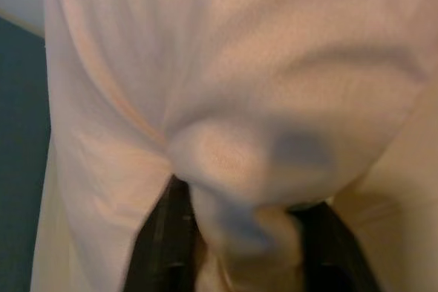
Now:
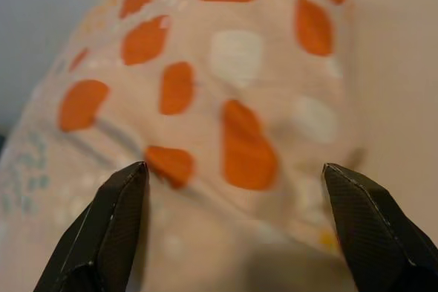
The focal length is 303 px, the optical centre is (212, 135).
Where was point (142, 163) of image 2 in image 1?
on the gripper
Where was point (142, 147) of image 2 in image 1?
moved
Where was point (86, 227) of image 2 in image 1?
on the gripper
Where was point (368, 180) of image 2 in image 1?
on the gripper
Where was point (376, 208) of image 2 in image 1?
on the gripper
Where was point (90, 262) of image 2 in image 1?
on the gripper
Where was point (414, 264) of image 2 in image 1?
on the gripper
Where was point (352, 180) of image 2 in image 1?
on the gripper
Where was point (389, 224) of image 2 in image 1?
on the gripper
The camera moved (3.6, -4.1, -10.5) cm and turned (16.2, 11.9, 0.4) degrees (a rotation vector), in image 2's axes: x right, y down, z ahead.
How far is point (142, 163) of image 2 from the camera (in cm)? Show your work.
In image 1: it moves with the camera, so can't triangulate
Estimated depth ≈ 10.6 cm
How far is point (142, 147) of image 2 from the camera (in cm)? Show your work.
In image 1: it moved, so can't triangulate
Estimated depth ≈ 11.9 cm
